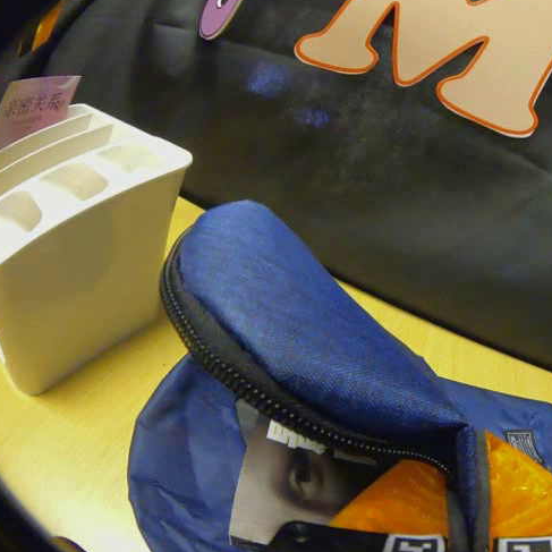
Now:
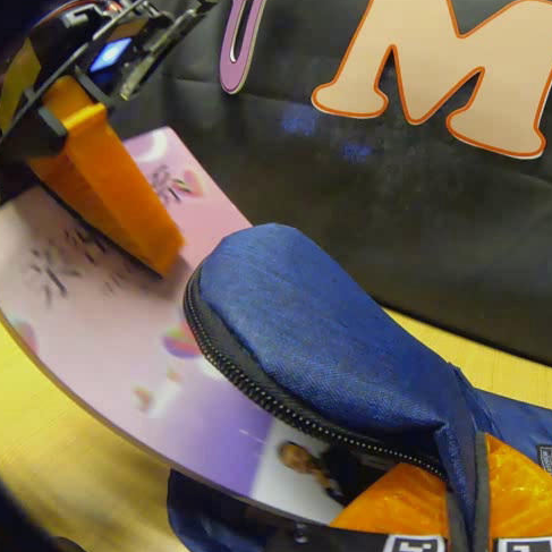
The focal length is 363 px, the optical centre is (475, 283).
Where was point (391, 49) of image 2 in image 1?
[393, 6]
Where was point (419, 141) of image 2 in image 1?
[404, 104]
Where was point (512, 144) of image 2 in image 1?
[503, 120]
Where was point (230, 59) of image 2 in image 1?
[216, 5]
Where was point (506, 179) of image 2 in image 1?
[490, 155]
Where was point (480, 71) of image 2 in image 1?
[483, 41]
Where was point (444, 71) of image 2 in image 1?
[445, 36]
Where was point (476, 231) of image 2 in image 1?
[450, 208]
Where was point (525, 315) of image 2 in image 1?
[489, 301]
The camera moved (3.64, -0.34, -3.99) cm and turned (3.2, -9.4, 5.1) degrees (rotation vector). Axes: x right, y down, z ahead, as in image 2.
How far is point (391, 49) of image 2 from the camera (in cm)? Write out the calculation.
Same point in image 1: (393, 6)
Lens distortion: too large to triangulate
Estimated depth ≈ 42.6 cm
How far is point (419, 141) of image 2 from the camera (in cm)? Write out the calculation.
Same point in image 1: (404, 104)
Lens distortion: too large to triangulate
Estimated depth ≈ 50.0 cm
